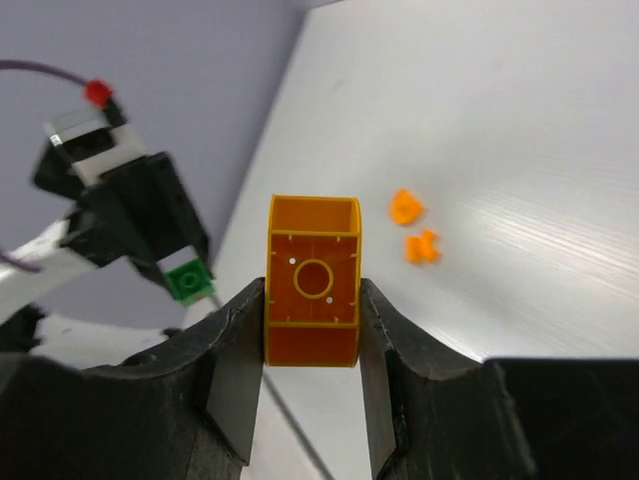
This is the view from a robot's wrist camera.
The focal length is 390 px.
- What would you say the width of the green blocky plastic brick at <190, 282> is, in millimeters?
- The green blocky plastic brick at <190, 282> has a width of 37 mm.
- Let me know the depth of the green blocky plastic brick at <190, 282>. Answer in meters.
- The green blocky plastic brick at <190, 282> sits 0.344 m from the camera.
